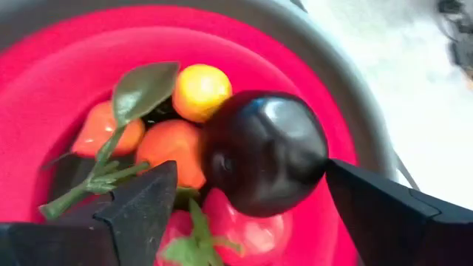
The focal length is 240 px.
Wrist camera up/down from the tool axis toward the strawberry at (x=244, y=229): Down
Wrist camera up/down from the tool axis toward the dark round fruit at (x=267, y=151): Up
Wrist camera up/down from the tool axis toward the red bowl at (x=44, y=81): Up
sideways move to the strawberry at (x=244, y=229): Left 0.6 centimeters
